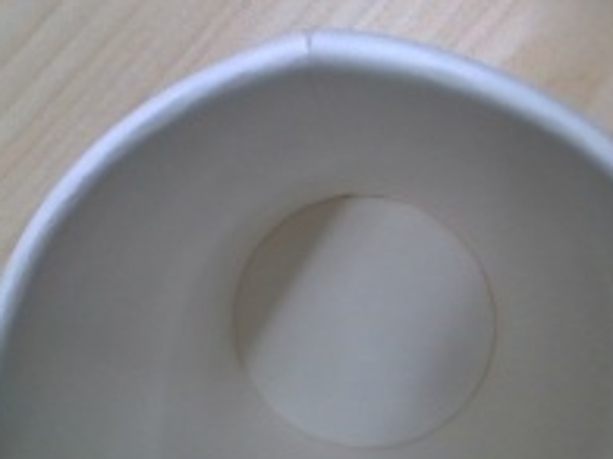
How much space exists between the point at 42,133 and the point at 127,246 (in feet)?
0.372

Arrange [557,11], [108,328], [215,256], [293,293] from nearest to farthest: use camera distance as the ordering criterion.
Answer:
1. [108,328]
2. [215,256]
3. [293,293]
4. [557,11]

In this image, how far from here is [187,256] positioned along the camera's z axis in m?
0.096

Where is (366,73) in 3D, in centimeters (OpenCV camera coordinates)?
(0.5, -1.4, 6.6)

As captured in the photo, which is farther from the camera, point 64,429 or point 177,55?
point 177,55

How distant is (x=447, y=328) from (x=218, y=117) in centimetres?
7.0

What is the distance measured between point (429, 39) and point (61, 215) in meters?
0.133

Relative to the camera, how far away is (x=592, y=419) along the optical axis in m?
0.085

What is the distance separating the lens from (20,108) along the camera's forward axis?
0.591 feet

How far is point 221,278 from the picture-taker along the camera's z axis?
0.376 feet

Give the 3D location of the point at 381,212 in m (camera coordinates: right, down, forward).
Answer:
(0.013, -0.003, 0.127)

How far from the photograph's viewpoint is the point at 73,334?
0.080m

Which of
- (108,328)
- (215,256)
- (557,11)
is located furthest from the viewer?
(557,11)

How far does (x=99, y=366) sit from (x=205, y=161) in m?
0.030

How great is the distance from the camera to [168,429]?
0.096 m

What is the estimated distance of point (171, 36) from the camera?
182 millimetres

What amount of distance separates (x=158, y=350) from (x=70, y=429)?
0.063 ft

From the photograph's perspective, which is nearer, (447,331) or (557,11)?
(447,331)

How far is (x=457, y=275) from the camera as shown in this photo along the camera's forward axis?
12.4 cm

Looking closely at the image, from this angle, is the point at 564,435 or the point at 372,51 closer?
the point at 372,51

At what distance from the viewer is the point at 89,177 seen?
66 mm

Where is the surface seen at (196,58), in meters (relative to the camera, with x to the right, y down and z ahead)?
(-0.029, -0.045, 0.181)

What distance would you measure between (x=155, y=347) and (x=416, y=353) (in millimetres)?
51
